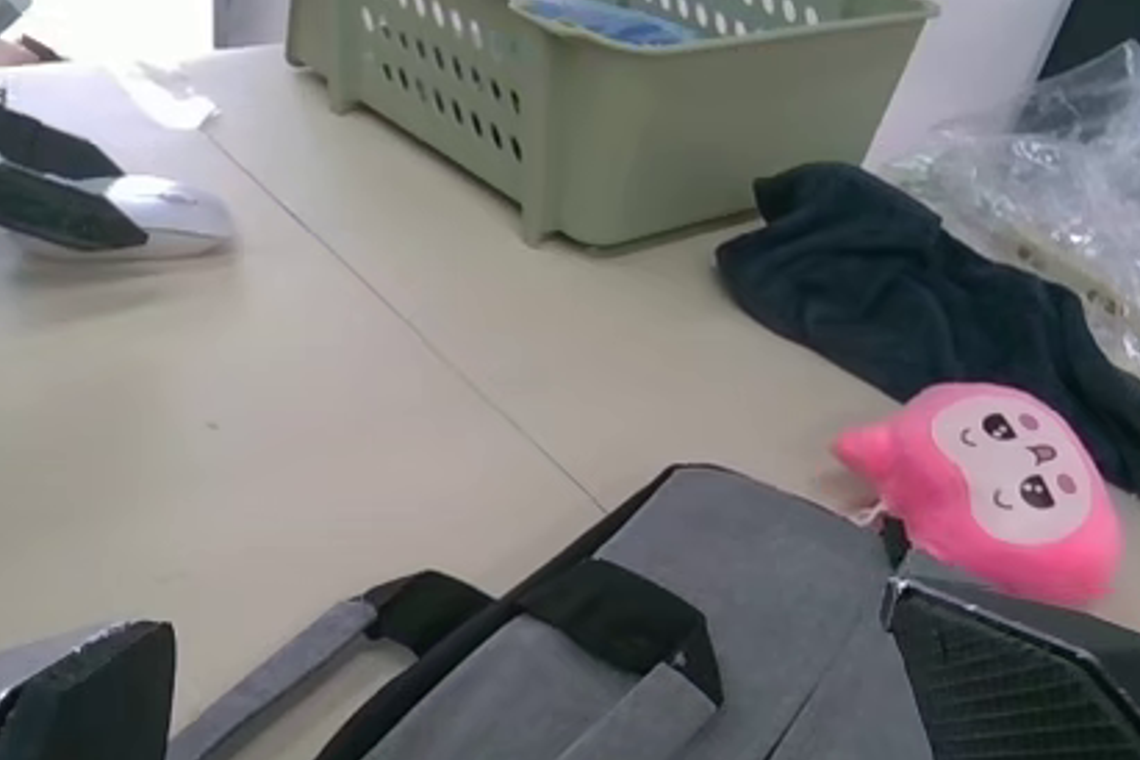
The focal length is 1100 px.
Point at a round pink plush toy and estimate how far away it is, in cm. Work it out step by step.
Position in the image: (991, 486)
Edges: (917, 398), (1089, 601)
Span in the image = sqrt((1089 - 917)^2 + (601 - 398)^2) = 266 px
True span ≈ 9.7 cm
Depth = focal length * true span / span in the image = 1100 * 9.7 / 266 = 40.1 cm
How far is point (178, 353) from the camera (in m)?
0.48
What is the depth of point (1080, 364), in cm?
48.3
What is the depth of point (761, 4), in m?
0.72
